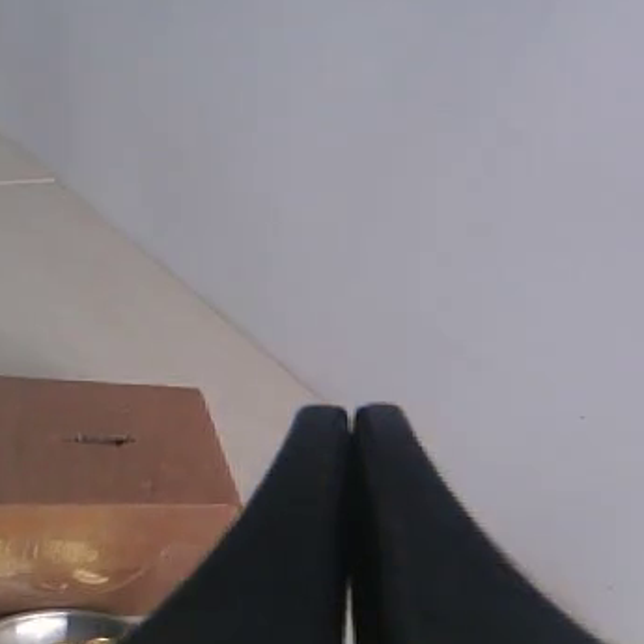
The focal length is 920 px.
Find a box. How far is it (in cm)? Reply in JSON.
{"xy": [70, 497], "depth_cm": 60.2}
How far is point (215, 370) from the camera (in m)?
0.983
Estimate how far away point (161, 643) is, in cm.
6.5
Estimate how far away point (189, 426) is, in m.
0.711
